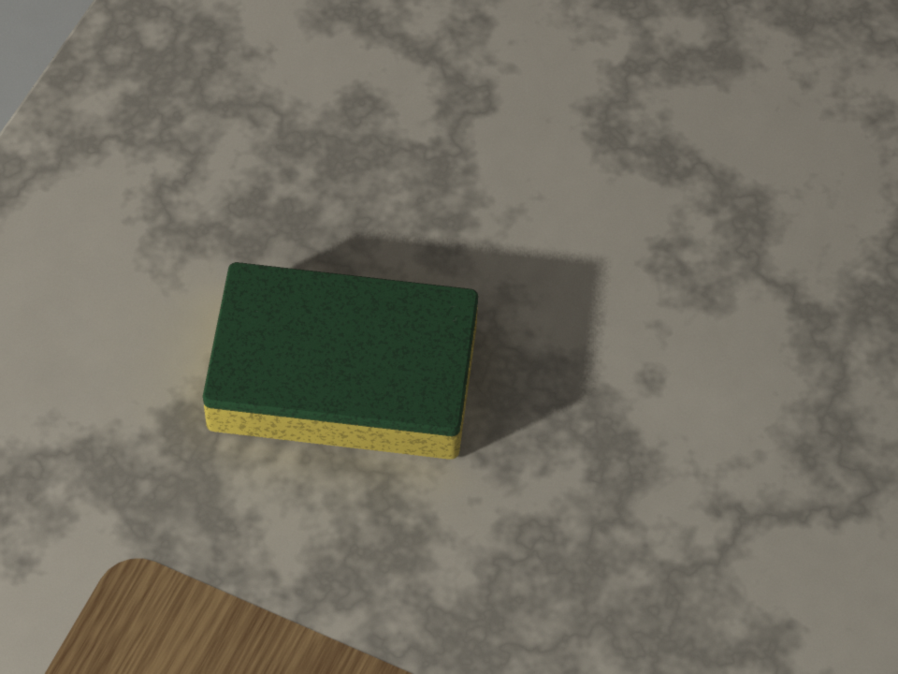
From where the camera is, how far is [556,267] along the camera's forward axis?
3.332 feet

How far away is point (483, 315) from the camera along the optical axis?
1.003 m

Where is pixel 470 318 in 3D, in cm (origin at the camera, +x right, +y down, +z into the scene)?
(0.9, -0.7, 97.2)

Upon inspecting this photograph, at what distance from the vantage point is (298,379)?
3.140 feet

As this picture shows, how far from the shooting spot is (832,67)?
42.15 inches

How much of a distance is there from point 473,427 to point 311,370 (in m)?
0.068

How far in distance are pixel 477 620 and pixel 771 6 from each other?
0.320 metres

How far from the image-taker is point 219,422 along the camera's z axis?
3.164 ft

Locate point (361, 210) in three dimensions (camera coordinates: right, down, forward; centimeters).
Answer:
(-3.6, -5.2, 102.8)

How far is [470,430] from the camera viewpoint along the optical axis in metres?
0.976

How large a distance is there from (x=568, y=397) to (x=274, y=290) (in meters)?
0.123

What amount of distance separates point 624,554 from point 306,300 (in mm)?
158

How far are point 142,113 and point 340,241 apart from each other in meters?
0.106

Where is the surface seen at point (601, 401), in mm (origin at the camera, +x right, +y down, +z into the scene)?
(60, 25, 984)

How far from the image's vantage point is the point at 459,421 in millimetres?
949

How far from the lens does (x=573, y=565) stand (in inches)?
37.26

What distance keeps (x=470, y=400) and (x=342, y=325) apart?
5.9 cm

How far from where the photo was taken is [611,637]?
3.055 feet
